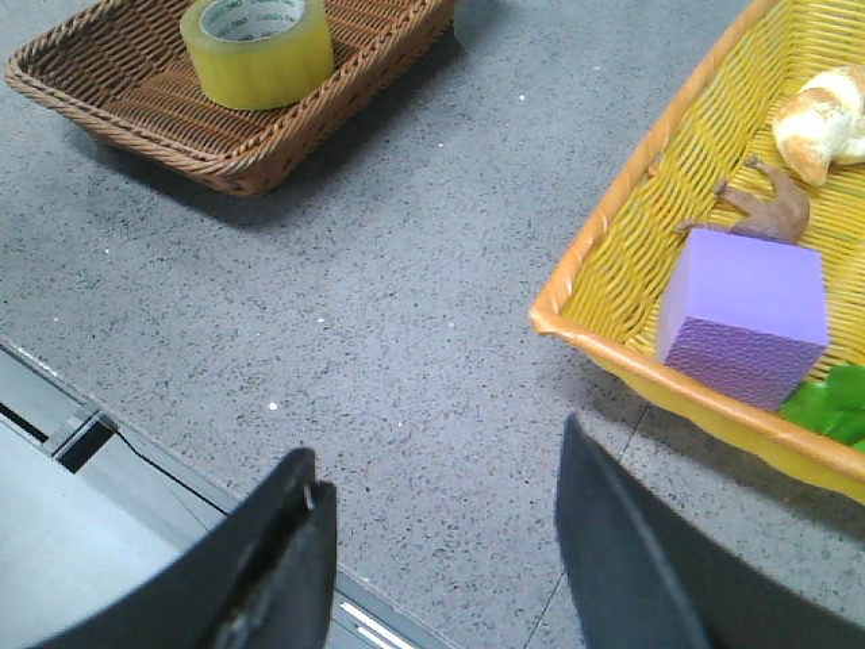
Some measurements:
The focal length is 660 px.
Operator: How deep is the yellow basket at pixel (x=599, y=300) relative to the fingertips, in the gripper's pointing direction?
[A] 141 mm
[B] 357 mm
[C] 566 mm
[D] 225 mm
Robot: [D] 225 mm
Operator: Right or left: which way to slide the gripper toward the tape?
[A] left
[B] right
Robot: [A] left
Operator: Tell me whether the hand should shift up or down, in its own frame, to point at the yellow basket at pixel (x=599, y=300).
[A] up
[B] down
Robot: [B] down
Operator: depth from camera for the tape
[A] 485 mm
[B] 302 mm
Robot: [A] 485 mm
